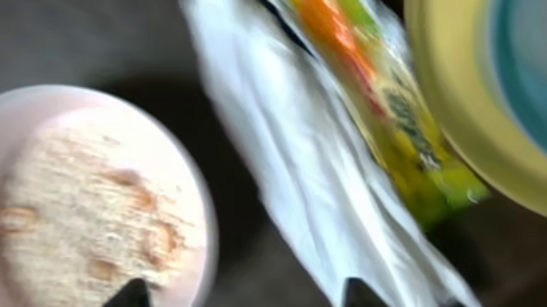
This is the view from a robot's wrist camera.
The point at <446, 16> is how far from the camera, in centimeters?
22.3 centimeters
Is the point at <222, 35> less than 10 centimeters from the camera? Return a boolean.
False
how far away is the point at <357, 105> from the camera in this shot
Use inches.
8.7 inches
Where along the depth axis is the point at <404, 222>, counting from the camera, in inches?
8.7 inches
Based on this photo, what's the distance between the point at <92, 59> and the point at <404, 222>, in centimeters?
16.1 centimeters
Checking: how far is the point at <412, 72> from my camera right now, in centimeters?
21.9 centimeters
